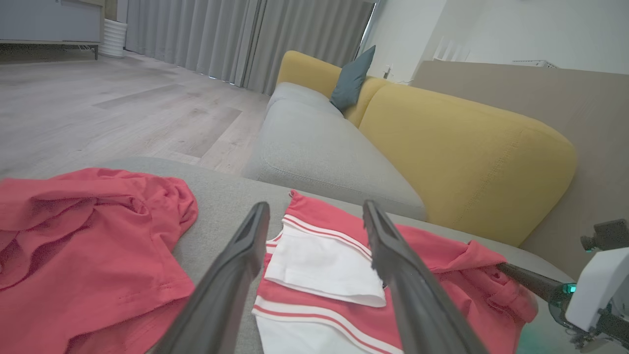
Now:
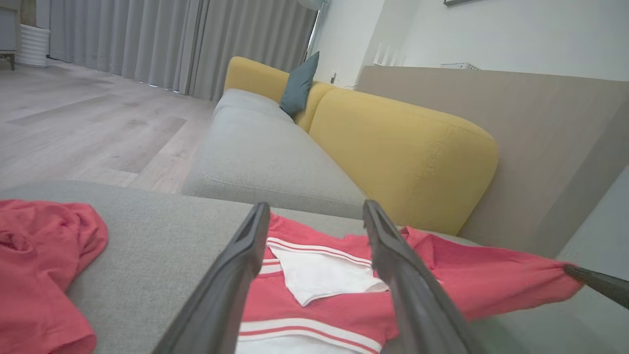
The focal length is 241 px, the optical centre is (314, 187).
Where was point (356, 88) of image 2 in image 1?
[411, 84]
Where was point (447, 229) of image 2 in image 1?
[508, 240]
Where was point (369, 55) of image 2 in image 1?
[428, 50]
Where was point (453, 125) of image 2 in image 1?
[528, 127]
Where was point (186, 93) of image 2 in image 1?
[241, 86]
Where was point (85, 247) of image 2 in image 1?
[182, 217]
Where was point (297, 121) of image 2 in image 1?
[347, 115]
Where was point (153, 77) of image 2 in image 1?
[212, 69]
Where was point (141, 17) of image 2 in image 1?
[206, 12]
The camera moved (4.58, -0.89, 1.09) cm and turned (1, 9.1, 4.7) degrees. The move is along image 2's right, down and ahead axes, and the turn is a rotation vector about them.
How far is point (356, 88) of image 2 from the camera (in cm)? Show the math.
In image 1: (411, 84)
Lens distortion: small
Corrected for the turn = (411, 84) rotated by (-1, -9.1, -4.7) degrees = (360, 88)
Shift in x = 360 - 356 = 4 px, too small to triangulate
Depth by eye ≈ 186.7 cm
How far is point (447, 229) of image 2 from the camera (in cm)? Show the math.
In image 1: (508, 240)
Lens distortion: small
Corrected for the turn = (508, 240) rotated by (-1, -9.1, -4.7) degrees = (455, 226)
Shift in x = 455 - 447 = 8 px, too small to triangulate
Depth by eye ≈ 81.8 cm
